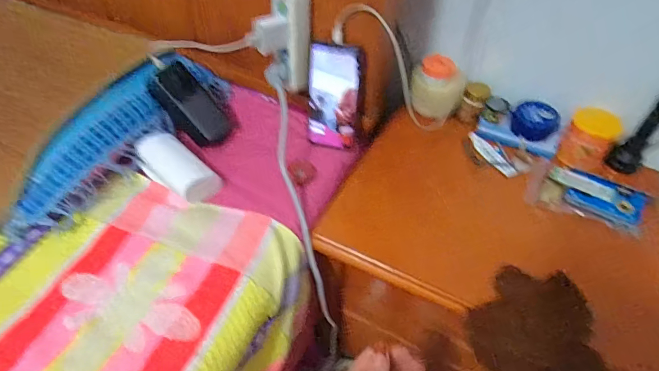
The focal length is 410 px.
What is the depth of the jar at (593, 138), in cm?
66.8
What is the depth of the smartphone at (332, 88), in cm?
62.2
